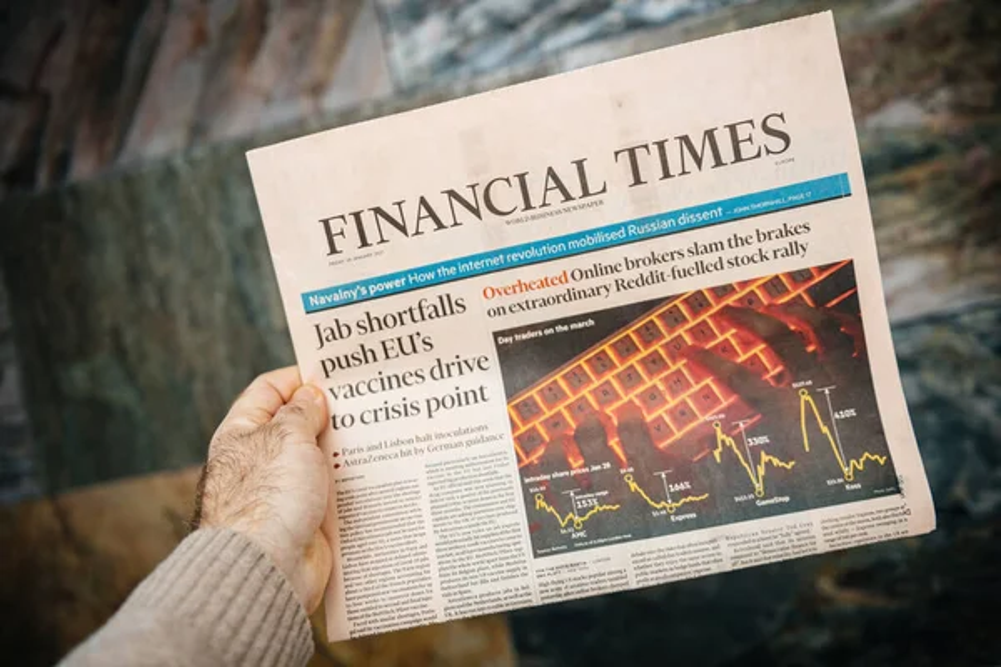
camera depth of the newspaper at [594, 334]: 60 centimeters
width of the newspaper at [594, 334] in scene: 36 centimeters
